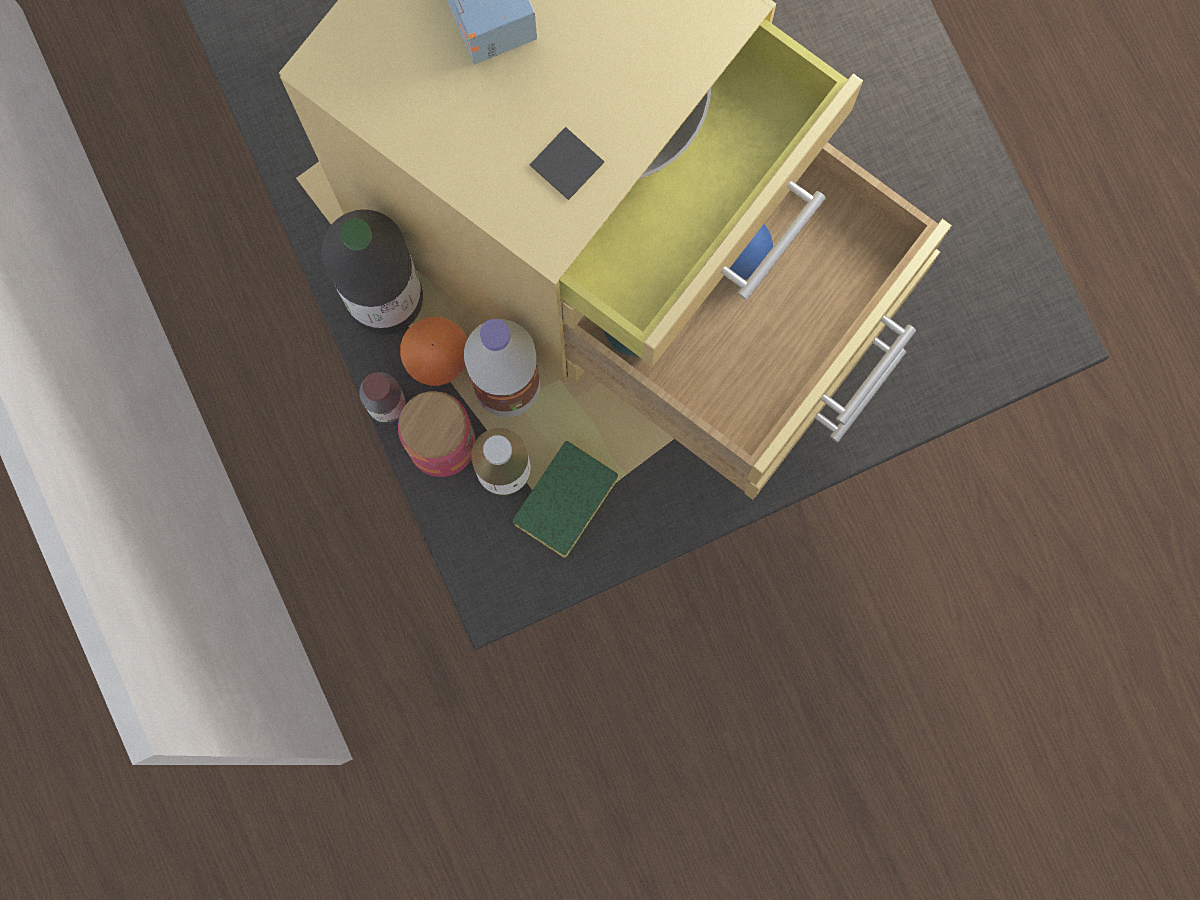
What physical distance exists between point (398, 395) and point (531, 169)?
0.480 meters

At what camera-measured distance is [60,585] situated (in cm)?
189.5

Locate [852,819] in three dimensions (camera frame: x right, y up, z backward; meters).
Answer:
(0.385, -0.564, -3.375)

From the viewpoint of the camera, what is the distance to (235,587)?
2921 mm

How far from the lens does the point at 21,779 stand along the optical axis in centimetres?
338.3

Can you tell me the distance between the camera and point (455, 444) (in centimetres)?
237.0

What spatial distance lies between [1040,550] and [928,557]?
0.174m

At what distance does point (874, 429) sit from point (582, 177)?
25.13 inches

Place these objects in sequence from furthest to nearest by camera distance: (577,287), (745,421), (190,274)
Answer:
(190,274), (745,421), (577,287)

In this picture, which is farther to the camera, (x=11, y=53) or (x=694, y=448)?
(x=11, y=53)

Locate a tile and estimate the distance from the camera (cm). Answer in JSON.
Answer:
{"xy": [567, 163], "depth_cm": 202.4}

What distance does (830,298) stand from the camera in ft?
7.618

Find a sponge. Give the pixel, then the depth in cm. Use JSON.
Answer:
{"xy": [565, 499], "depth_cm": 247.6}

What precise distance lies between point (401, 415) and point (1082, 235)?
4.998 ft

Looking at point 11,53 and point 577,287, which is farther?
point 11,53

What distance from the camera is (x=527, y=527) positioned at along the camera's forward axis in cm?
247.1

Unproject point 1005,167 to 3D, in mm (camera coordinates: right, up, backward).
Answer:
(470, 327, -2564)

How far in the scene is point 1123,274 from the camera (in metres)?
3.495

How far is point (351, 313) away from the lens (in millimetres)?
2483
